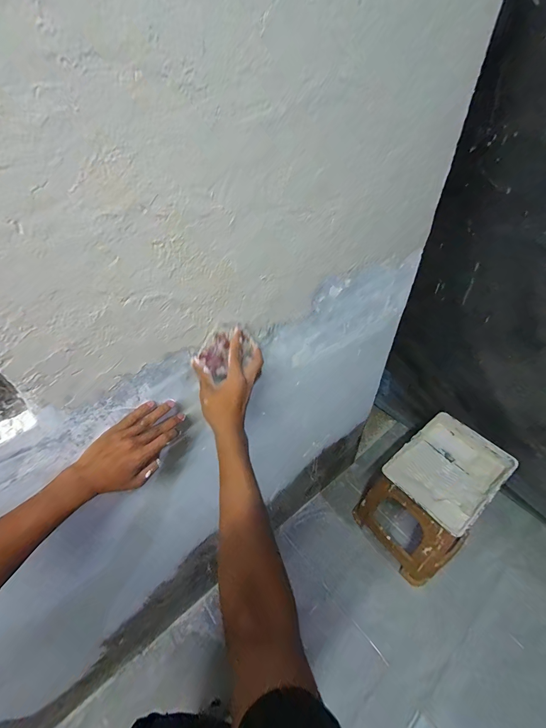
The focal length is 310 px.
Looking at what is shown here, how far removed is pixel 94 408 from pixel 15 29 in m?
0.378

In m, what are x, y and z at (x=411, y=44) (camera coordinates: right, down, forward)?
(0.199, -0.458, 0.442)

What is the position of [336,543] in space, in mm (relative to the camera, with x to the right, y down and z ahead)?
(268, 755, 1297)

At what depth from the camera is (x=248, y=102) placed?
1.151 ft

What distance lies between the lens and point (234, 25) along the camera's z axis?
0.305m

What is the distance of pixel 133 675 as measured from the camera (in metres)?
1.056

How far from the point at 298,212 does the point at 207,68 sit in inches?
8.25

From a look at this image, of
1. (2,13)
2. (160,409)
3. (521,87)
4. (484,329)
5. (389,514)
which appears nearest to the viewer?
(2,13)

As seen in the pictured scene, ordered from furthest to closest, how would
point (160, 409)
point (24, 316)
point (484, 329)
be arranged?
1. point (484, 329)
2. point (160, 409)
3. point (24, 316)

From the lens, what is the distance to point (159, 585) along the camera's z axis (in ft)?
3.001

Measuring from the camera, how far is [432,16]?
0.437 m

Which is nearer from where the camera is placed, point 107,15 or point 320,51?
point 107,15

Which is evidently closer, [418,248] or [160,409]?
[160,409]

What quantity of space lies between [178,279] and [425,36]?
50.3 centimetres

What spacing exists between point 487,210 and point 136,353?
823 millimetres

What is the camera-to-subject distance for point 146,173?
32.3cm

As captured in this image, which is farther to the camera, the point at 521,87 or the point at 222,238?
the point at 521,87

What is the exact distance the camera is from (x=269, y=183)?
0.421 meters

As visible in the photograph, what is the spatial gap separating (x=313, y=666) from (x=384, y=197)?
56.95 inches

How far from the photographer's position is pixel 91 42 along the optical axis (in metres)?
0.250

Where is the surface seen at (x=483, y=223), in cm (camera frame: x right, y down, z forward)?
(51.6, -34.5, 75.5)

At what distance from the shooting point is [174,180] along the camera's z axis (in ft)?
1.129

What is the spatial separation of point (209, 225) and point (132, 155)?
0.112 metres
